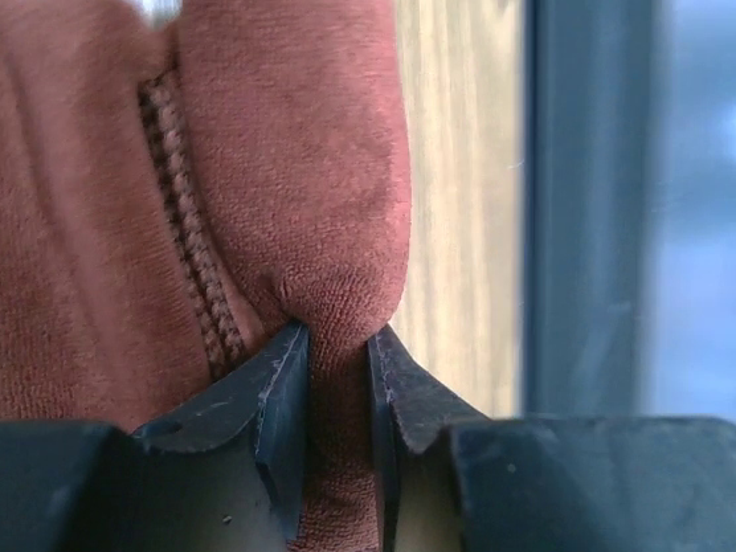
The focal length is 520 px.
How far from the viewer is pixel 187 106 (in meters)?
0.116

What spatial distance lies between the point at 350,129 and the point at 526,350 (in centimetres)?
17.2

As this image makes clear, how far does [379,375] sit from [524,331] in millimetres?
167

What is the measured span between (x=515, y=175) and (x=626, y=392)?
20.0 centimetres

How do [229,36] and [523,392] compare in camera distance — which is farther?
[523,392]

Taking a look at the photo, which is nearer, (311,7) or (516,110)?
(311,7)

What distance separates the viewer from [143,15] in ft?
0.390

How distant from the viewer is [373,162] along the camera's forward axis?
0.124 m

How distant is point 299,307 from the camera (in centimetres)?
12.3

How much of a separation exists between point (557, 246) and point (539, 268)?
19mm

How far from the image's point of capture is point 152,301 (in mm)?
115

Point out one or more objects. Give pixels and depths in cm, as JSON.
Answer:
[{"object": "rust-brown towel", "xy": [290, 146], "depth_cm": 11.9}]

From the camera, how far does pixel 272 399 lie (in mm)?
94

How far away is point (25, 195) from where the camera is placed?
98 millimetres

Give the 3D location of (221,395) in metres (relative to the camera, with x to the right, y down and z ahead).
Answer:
(-0.026, 0.021, 0.090)

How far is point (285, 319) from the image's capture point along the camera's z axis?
5.01 inches

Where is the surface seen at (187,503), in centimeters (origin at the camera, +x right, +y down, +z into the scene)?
(-2.1, 2.7, 6.1)

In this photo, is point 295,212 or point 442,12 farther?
point 442,12
